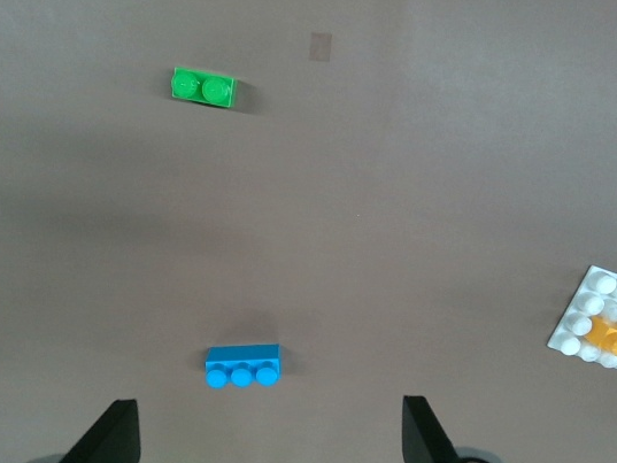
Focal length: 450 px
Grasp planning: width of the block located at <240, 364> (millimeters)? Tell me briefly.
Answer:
54 mm, roughly.
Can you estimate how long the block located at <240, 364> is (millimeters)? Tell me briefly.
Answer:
Estimated 96 mm.
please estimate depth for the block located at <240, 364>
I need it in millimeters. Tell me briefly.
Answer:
The depth is 574 mm.
